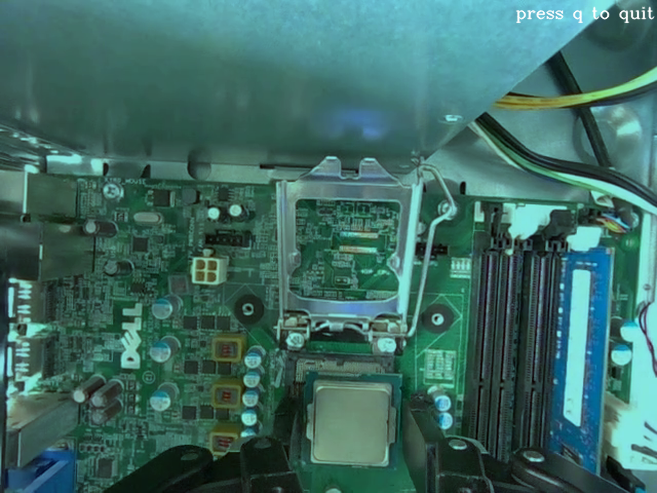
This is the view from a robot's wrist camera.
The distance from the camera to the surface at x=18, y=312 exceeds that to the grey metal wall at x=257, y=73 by 82 mm.
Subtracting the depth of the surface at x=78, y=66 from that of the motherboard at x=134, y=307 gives 87 mm.
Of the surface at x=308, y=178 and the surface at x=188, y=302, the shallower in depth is the surface at x=308, y=178.
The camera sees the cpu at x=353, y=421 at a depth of 152 mm.
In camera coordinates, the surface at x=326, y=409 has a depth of 152 mm.
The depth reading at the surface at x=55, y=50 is 68 mm.
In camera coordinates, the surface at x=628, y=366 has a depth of 161 mm.
